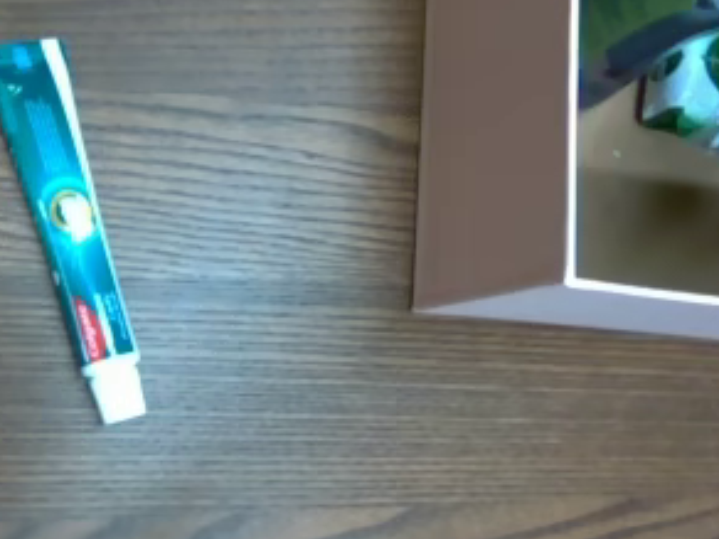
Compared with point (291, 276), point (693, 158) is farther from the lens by 3.2 in.
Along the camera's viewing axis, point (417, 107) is 13.9 in out.
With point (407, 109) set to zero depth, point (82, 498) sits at -2.8 in.
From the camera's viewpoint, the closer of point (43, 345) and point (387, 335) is point (43, 345).
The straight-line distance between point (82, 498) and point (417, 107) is 8.3 in.
